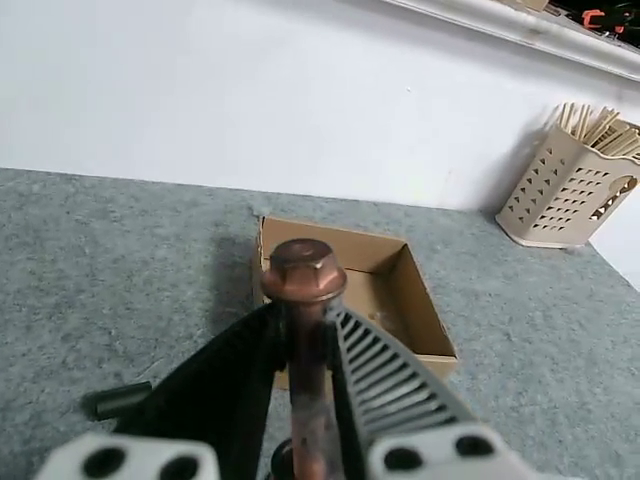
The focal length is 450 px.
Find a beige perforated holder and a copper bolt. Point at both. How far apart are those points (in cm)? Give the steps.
Beige perforated holder: at (561, 189), depth ~ 57.8 cm
Copper bolt: at (302, 275), depth ~ 10.0 cm
Gap across the image ~ 32.1 cm
Depth gap = 57.8 - 10.0 = 47.8 cm
Straight-line distance = sqrt(gap across the image**2 + depth gap**2) = sqrt(32.1**2 + 47.8**2) = 57.6 cm
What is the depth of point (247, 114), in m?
0.48
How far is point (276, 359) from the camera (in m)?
0.11
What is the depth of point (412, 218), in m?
0.61
